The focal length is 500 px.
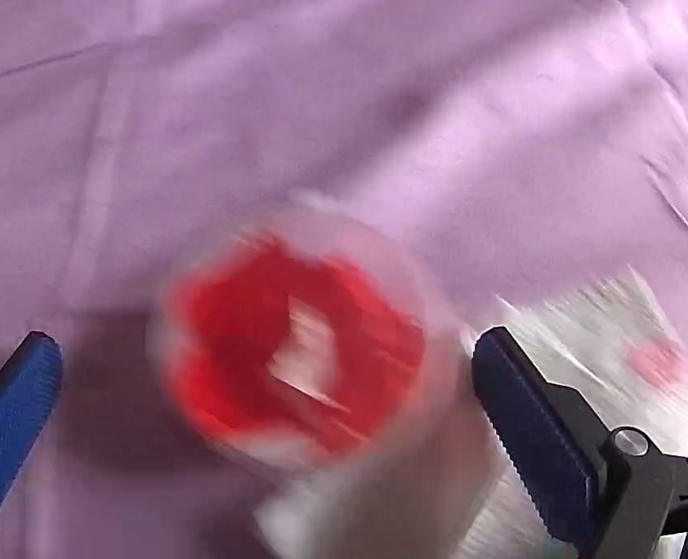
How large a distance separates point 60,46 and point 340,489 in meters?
0.207

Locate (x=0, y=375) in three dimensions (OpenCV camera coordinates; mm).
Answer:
(-69, 23, 85)

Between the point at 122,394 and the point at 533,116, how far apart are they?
159 mm

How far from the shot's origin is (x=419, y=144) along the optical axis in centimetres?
15.7

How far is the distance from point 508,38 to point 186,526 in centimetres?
20.7

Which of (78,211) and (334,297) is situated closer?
(334,297)

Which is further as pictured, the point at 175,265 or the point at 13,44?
the point at 13,44

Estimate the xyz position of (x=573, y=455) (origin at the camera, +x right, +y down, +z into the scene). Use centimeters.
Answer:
(3.9, 3.1, 7.5)

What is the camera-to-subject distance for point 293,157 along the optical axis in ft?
0.503

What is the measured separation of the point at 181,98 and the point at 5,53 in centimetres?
10.8

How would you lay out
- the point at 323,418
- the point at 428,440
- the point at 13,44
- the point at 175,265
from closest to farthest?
the point at 323,418, the point at 428,440, the point at 175,265, the point at 13,44

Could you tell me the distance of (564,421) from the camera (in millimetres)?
82

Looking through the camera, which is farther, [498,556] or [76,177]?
[76,177]

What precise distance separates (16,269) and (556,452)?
14.9 centimetres

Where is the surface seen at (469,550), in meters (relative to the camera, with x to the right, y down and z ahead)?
(0.030, 0.063, 0.101)

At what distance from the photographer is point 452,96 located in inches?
6.61

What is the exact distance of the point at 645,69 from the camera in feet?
0.606

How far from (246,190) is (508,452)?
103 mm

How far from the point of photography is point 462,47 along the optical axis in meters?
0.182

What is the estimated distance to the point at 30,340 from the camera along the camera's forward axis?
3.88 inches

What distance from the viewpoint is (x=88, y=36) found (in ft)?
0.601

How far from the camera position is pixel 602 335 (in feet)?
0.408

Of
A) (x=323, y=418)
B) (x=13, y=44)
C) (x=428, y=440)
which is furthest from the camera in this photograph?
(x=13, y=44)
